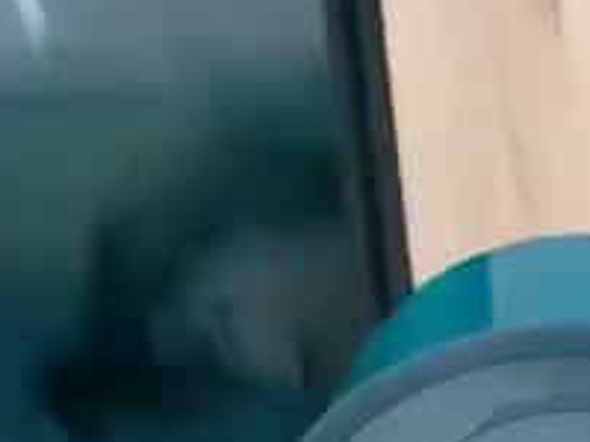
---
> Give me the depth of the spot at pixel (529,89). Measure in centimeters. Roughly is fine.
26
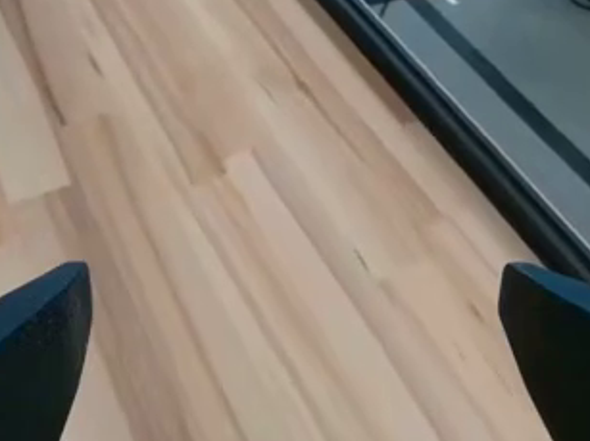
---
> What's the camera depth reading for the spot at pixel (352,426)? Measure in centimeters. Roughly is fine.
34
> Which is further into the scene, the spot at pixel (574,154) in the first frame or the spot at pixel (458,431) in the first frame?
spot at pixel (574,154) in the first frame
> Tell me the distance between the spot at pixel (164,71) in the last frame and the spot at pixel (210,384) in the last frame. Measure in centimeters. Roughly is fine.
24
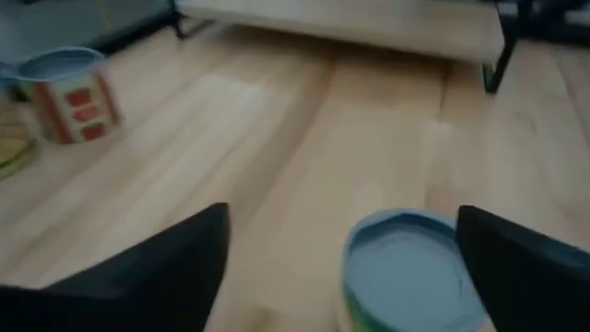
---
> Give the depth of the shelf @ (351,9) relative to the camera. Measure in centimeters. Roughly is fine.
46
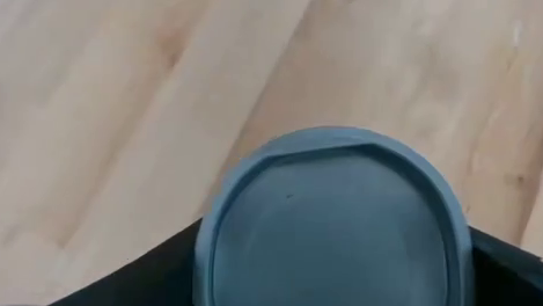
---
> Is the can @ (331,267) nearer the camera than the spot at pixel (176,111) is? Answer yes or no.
yes
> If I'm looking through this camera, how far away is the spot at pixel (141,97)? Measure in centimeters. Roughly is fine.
19
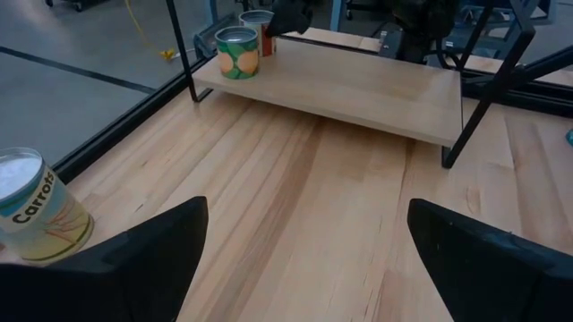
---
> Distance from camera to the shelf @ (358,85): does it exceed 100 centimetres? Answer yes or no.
no
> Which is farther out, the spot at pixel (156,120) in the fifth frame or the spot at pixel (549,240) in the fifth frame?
spot at pixel (156,120) in the fifth frame
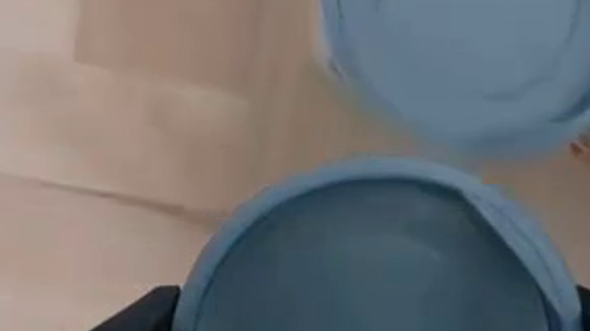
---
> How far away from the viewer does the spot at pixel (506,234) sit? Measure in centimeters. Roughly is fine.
9
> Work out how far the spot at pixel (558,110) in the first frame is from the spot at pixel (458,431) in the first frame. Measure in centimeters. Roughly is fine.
18
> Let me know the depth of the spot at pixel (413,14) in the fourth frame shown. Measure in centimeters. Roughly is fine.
19
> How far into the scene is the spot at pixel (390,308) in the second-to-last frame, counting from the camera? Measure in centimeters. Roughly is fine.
26
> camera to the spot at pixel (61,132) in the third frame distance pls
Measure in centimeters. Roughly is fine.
31
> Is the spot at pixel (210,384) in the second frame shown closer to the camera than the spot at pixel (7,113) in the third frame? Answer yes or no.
no
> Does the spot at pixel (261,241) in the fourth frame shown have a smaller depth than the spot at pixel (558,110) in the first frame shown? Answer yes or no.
yes
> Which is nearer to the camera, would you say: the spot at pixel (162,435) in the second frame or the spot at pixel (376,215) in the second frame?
spot at pixel (162,435) in the second frame
